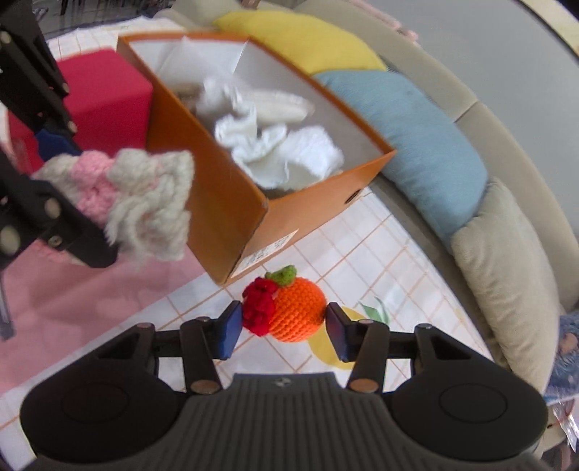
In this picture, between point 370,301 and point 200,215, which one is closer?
point 200,215

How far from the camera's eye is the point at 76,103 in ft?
0.402

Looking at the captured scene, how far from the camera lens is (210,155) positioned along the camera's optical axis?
0.158 meters

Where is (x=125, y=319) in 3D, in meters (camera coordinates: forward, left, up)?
(0.182, 0.125, -0.059)

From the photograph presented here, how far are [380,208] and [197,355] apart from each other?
0.383 metres

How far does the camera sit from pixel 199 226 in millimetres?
203

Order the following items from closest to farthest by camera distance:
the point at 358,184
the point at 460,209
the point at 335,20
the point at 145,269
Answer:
the point at 145,269, the point at 358,184, the point at 460,209, the point at 335,20

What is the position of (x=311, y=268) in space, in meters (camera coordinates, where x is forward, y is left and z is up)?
(0.288, -0.028, -0.025)

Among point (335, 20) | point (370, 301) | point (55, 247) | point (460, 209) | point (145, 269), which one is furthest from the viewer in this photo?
point (335, 20)

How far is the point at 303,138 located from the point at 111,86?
0.149 meters

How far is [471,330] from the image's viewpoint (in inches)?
13.65

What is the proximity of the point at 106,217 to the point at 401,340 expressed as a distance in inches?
4.65

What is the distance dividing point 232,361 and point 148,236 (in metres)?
0.146

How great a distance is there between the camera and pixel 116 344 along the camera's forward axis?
7.2 cm

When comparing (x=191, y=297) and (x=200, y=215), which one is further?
(x=191, y=297)

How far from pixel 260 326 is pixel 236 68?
408mm

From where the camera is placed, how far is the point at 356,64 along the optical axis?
544 mm

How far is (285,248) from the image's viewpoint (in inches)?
11.23

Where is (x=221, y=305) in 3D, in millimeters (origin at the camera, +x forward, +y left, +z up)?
(225, 54, -52)

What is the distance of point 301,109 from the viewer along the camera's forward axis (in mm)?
188

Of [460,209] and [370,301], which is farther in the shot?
[460,209]

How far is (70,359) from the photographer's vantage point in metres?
0.143
